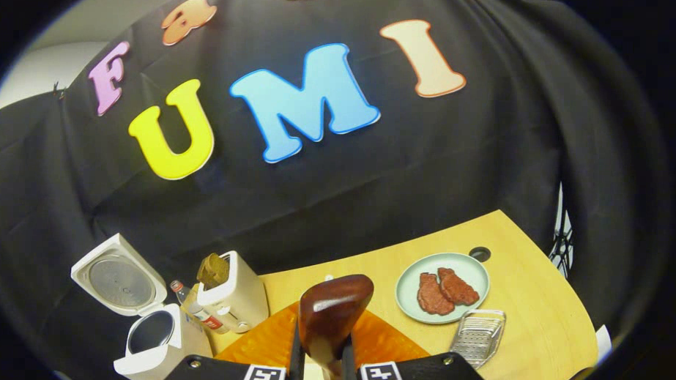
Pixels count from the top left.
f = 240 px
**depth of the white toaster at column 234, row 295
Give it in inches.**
17.2

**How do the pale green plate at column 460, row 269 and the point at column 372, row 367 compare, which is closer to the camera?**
point at column 372, row 367

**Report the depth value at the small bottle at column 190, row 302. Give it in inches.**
16.8

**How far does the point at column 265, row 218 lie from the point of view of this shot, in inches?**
27.7

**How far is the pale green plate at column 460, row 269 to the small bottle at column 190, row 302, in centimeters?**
64.7

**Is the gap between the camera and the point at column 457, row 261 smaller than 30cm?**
No.

